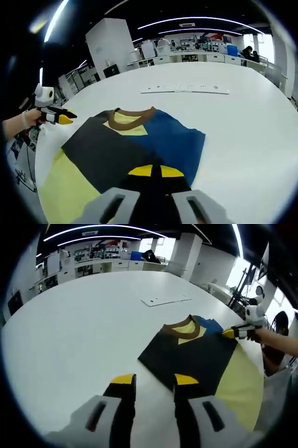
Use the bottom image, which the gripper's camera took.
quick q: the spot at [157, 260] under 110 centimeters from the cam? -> no
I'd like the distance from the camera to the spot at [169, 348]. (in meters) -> approx. 0.20 meters
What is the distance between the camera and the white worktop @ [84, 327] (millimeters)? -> approx. 200 millimeters
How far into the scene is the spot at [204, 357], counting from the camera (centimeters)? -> approx. 20 centimeters
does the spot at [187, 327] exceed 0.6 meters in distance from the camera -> no
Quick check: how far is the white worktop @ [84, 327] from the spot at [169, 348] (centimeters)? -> approx. 21 centimeters
